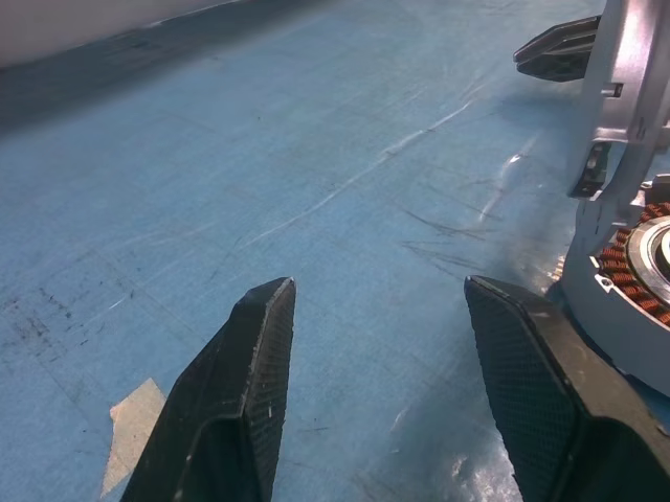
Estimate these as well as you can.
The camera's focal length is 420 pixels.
I'd like to know the distance between the surface at 173,363 and the housing wall at pixel 617,315. Answer: 15.4 centimeters
How far would I have to move to get from the surface at 130,101 to the surface at 233,169 in a straight line? Answer: 16.6 centimeters
How far does the camera sit from the surface at 233,169? Answer: 25.3 centimeters
What distance is the housing wall at pixel 617,315 from the camera at? Answer: 12.5 centimeters
From this vantage point, how far off is the surface at 130,101? Answer: 34.8 centimeters
